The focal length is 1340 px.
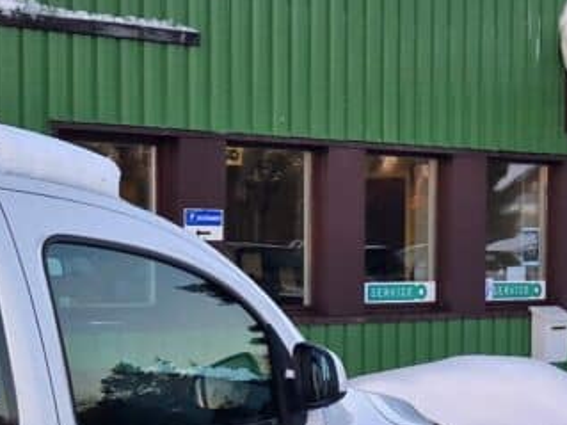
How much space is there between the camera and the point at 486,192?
1209 centimetres

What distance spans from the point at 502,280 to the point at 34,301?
9.19m

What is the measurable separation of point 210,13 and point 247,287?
615 centimetres

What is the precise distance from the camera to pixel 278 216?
1077 centimetres

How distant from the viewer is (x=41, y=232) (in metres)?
3.64

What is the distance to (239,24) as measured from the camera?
10.4 meters

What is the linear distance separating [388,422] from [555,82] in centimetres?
832

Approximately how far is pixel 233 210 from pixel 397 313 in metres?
1.88

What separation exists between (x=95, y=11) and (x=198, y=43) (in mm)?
907

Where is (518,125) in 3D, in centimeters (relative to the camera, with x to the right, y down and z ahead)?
(211, -78, 1226)

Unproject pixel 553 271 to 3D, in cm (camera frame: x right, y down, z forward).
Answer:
(253, 56, 1271)

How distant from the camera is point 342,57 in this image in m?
11.0

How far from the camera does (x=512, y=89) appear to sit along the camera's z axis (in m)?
12.2

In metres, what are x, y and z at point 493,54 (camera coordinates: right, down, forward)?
(1.85, -1.40, 12.07)

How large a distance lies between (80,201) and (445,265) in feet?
27.0

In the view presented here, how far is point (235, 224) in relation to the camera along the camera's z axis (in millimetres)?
10469

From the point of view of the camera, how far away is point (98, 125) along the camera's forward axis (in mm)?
9598

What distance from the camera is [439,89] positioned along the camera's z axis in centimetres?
1168
